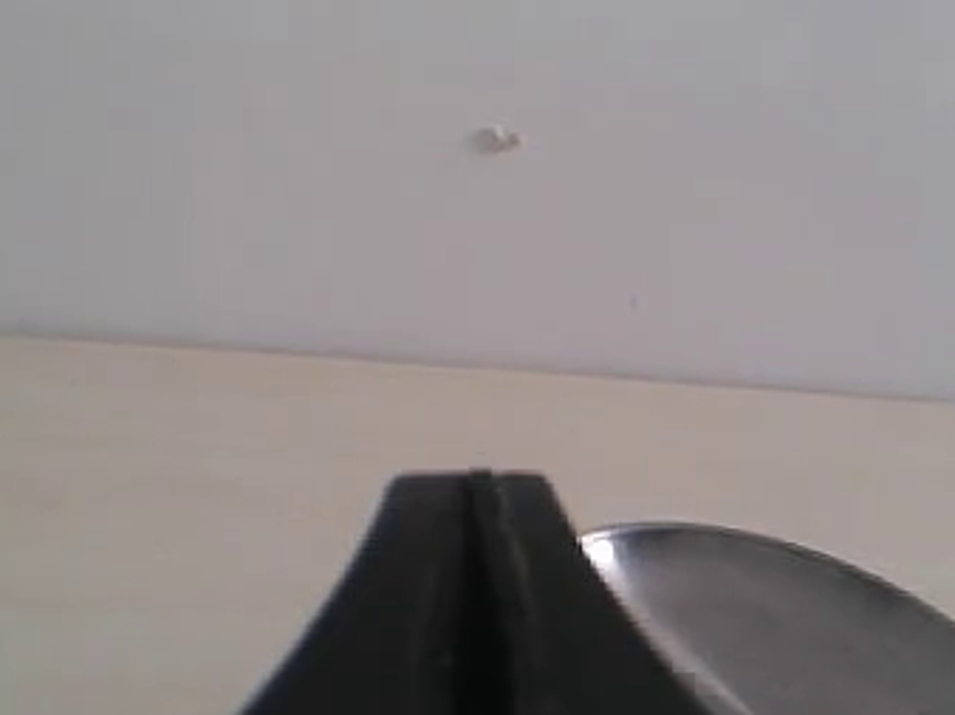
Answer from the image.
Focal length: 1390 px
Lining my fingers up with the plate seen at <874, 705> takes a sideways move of 14.7cm right.
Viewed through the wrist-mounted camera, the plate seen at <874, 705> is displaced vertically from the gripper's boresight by 27.6cm down.
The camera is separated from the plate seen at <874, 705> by 50.7cm.
